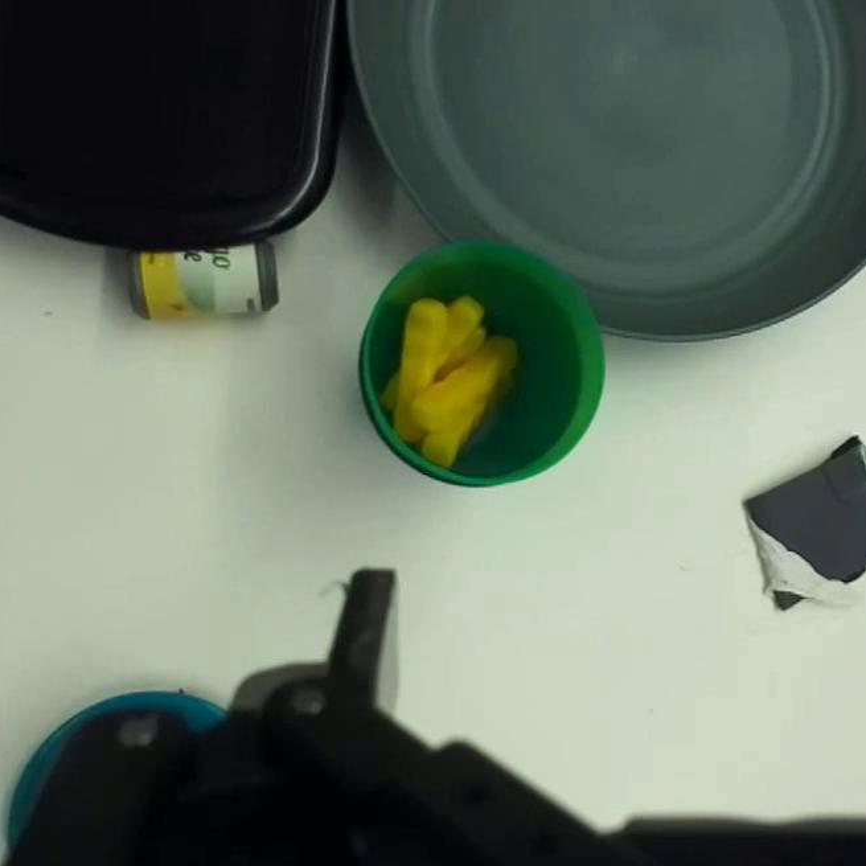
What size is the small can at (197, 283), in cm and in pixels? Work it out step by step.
Real size ≈ 5.2 cm
Endpoints: (132, 288), (276, 278)
Size in pixels = √((276 - 132)² + (288 - 278)²) = 144 px
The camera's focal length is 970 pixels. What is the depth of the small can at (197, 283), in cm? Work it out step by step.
Distance = focal length × real size / size in pixels = 970 × 5.2 / 144 = 35.0 cm
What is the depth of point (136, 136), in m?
0.375
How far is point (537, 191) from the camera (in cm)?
40.5
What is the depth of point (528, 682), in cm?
40.0
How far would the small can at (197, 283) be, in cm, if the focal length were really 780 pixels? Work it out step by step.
Distance = focal length × real size / size in pixels = 780 × 5.2 / 144 = 28.2 cm
